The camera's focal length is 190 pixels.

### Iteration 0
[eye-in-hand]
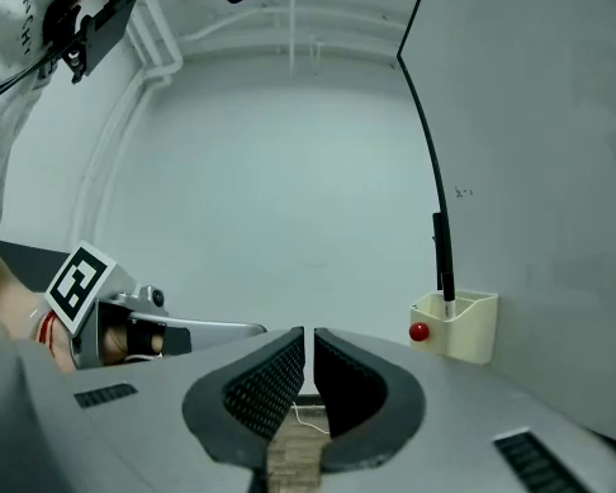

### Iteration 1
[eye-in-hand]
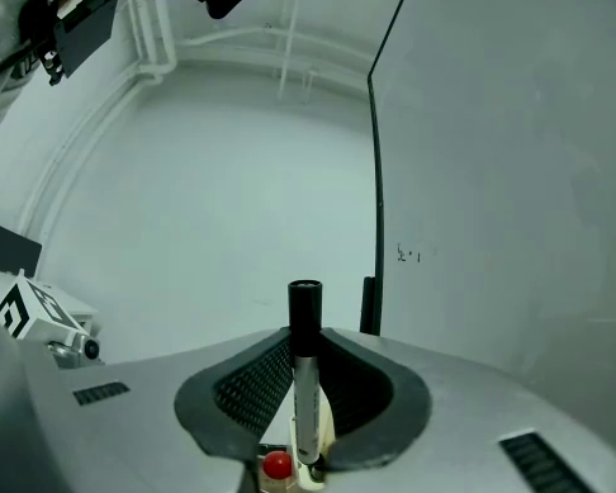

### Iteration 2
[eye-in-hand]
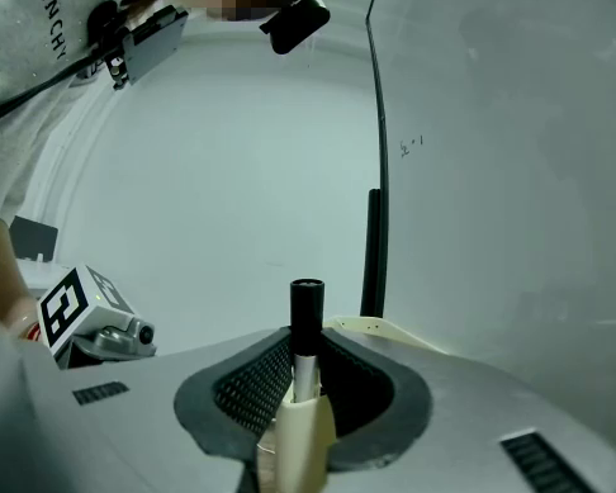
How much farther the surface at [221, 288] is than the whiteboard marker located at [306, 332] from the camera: 107 centimetres.
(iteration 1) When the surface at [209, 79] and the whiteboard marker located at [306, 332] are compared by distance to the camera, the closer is the whiteboard marker located at [306, 332].
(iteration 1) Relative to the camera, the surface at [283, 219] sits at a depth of 148 centimetres.
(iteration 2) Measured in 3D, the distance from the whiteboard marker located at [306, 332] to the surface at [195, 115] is 174 centimetres.
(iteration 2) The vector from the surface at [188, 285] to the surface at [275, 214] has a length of 76 centimetres.
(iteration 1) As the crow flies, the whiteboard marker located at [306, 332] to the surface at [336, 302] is 139 centimetres.
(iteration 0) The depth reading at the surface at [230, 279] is 141 centimetres.
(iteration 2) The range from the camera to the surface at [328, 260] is 129 centimetres.
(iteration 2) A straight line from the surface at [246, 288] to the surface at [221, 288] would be 17 centimetres long.
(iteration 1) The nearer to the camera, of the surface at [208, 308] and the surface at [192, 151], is the surface at [208, 308].
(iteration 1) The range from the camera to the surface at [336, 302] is 143 centimetres.
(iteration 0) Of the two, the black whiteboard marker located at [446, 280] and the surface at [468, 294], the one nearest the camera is the black whiteboard marker located at [446, 280].
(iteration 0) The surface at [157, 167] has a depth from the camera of 146 centimetres.
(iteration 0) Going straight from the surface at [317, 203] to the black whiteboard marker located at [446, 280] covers 137 centimetres.
